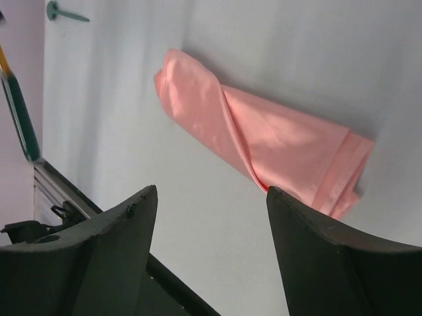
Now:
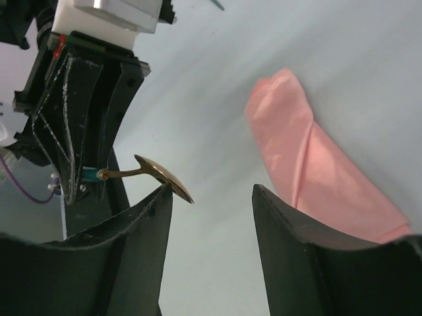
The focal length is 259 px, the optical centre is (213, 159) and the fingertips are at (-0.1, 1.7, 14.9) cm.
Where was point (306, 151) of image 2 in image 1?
[233, 116]
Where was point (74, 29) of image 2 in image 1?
out of view
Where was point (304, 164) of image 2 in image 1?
[238, 130]
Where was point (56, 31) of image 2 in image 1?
out of view
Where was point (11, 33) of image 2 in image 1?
out of view
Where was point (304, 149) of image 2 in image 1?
[229, 117]
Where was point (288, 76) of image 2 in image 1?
[175, 58]
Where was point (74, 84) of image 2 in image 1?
out of view
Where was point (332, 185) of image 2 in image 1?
[272, 136]
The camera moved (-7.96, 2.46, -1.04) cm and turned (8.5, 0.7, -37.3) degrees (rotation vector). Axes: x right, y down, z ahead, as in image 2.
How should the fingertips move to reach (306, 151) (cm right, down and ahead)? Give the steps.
Same point in image 1: (233, 116)
Lens distortion: small
Without the rotation = (233, 116) rotated by (-8.5, -0.7, 37.3) degrees = (240, 172)
Parallax in x = 240 - 306 = -66 px
Pixels from centre = 240 - 213 = 27 px
Depth = (focal length * move right - pixels from centre * move ahead) / parallax = (259 * (-7.96) - 27 * (-1.04)) / (-66) = (-2061.64 - (-28.08)) / (-66) = -2033.56 / (-66) = 30.8 cm
Right of the camera = (x - centre x) * depth / focal length = (306 - 213) * 30.8 / 259 = 11.1 cm
Down from the camera = (y - centre y) * depth / focal length = (151 - 159) * 30.8 / 259 = -1.0 cm
From the fingertips = (right, down, depth) - fingertips = (11.1, -1.0, 30.8) - (-0.1, 1.7, 14.9) = (11.2, -2.7, 15.9) cm
Between the fingers? no
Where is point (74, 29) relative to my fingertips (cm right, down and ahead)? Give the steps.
Same point in image 1: out of view, so can't triangulate
Depth: about 18.2 cm
Right of the camera: about -10.0 cm
Down from the camera: about -9.3 cm
From the fingertips = (right, down, depth) - fingertips = (-10.0, -9.3, 18.2) - (-0.1, 1.7, 14.9) = (-9.9, -11.0, 3.3) cm
Between the fingers? no
